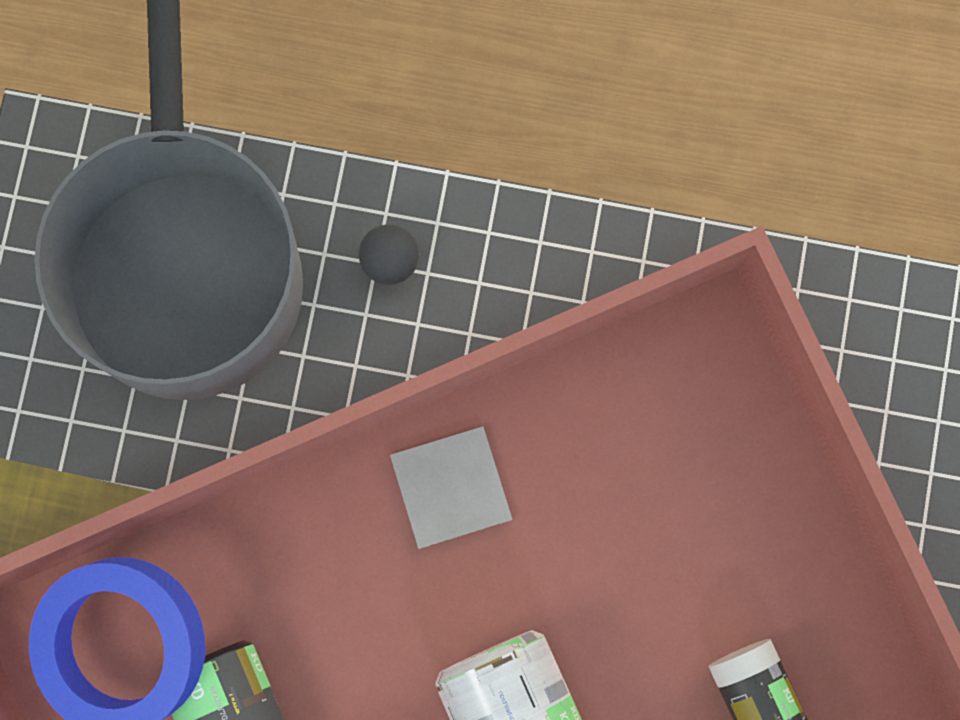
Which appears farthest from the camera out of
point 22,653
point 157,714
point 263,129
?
point 263,129

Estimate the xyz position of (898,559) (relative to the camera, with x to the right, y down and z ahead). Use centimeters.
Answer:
(27.9, 13.3, 109.8)

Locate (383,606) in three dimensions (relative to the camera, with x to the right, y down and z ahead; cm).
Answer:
(-6.7, 17.0, 113.8)

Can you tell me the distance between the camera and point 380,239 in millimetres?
1141

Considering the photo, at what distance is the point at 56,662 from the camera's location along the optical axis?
1058 millimetres

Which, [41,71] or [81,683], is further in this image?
[41,71]

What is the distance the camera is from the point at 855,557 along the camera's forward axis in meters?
1.151

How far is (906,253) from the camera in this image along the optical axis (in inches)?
77.27

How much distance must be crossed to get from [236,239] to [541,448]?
26.3 centimetres

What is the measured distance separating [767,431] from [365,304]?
29.9 cm

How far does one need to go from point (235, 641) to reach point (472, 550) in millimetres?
174

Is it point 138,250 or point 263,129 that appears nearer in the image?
point 138,250

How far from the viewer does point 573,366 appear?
45.99 inches

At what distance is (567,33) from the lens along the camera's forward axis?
1.996 meters

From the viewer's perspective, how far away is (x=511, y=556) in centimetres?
114.6

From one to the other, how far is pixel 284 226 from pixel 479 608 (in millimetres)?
298

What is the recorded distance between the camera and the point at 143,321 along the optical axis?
45.87 inches
